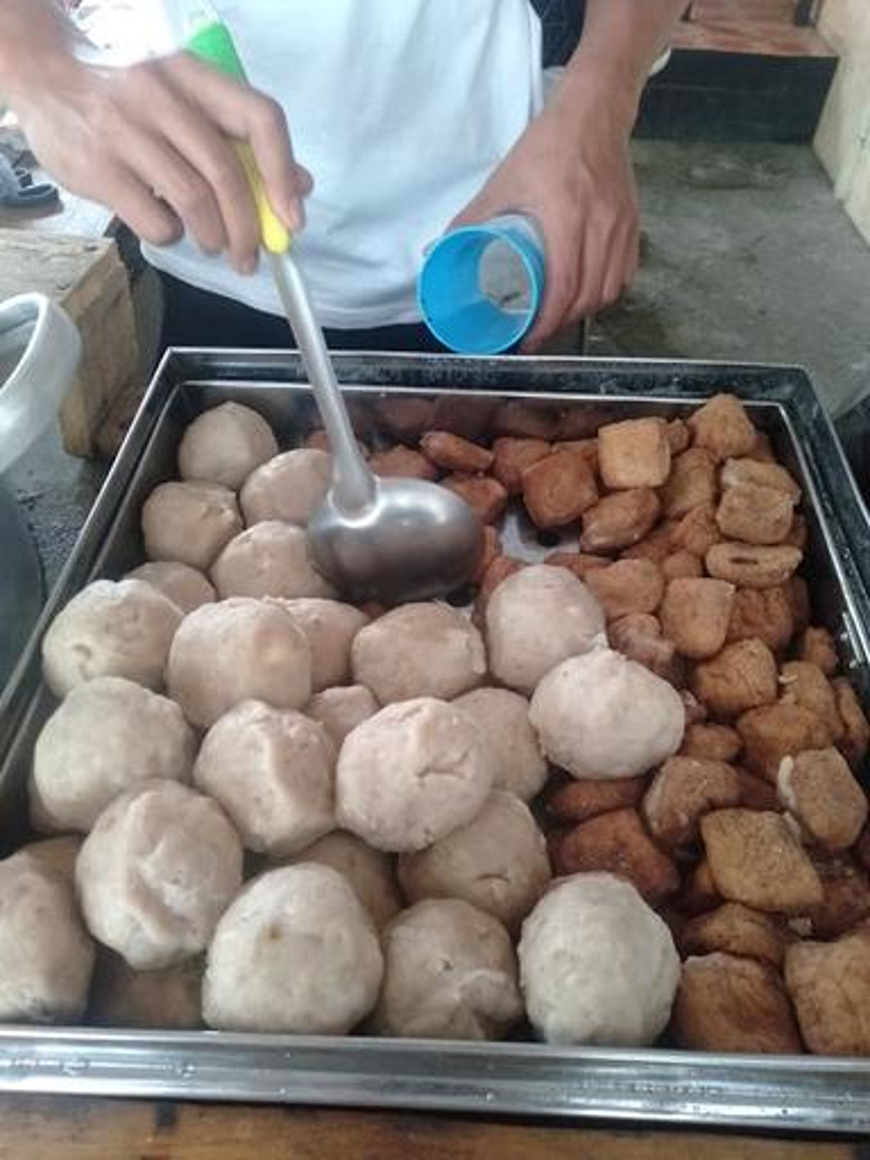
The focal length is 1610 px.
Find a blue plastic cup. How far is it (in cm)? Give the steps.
Pixel: (483, 284)
Edges: (445, 345), (524, 216)
Size in the image = sqrt((524 - 445)^2 + (345 - 216)^2) = 151 px
Actual size: about 7.0 cm
Distance from the camera = focal length * actual size / size in the image = 1610 * 7.0 / 151 = 74.6 cm
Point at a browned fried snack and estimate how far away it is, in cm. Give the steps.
Pixel: (732, 1007)
Edges: (680, 988), (798, 1034)
Size in the image = sqrt((798 - 680)^2 + (1034 - 988)^2) = 127 px
Actual size: about 4.5 cm
Distance from the camera = focal length * actual size / size in the image = 1610 * 4.5 / 127 = 57.0 cm
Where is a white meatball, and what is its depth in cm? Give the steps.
Pixel: (159, 873)
Edges: (132, 966), (184, 787)
Size in the image = sqrt((184 - 132)^2 + (966 - 787)^2) = 186 px
Actual size: about 6.5 cm
Distance from the camera = focal length * actual size / size in the image = 1610 * 6.5 / 186 = 56.3 cm
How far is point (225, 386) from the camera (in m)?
0.81
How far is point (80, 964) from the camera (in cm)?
56.7
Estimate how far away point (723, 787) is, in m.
0.64
